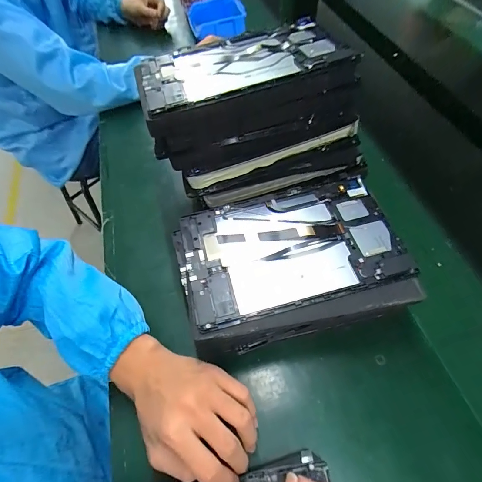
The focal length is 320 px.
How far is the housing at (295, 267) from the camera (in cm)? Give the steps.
Edges: (182, 286), (399, 239)
Physical span: about 25.6 cm
Apparent span = sqrt((399 - 182)^2 + (286 - 239)^2) = 222 px
Depth = focal length * physical span / apparent span = 320 * 25.6 / 222 = 36.9 cm
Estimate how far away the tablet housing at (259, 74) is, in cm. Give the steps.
Edges: (139, 99), (354, 52)
Physical span: about 27.1 cm
Apparent span = sqrt((354 - 139)^2 + (99 - 52)^2) = 220 px
Depth = focal length * physical span / apparent span = 320 * 27.1 / 220 = 39.4 cm
